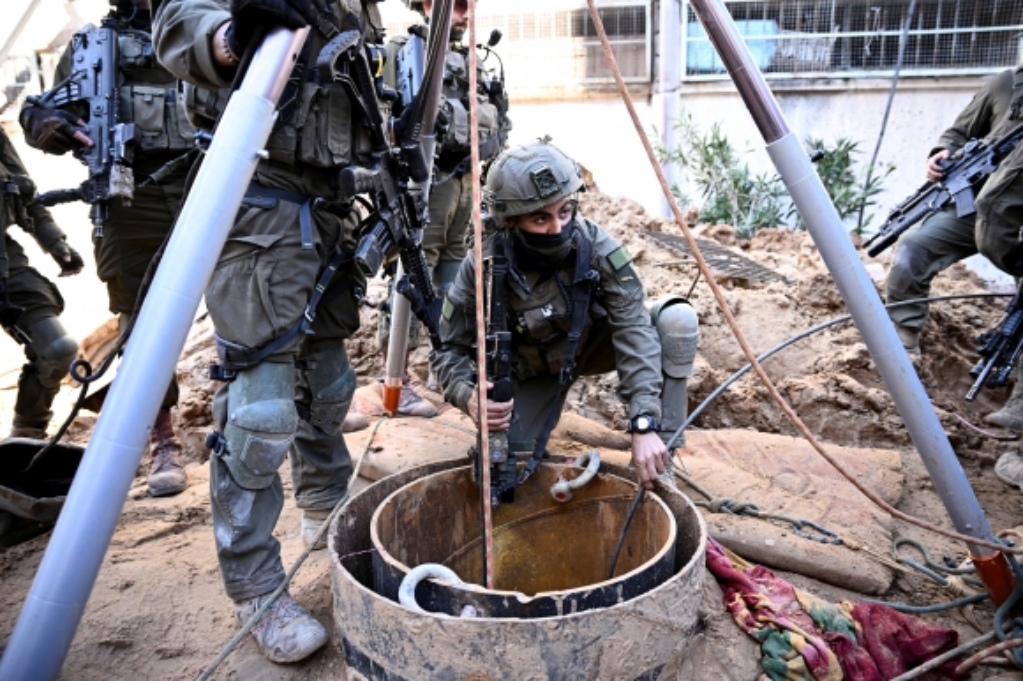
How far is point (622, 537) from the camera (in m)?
2.695
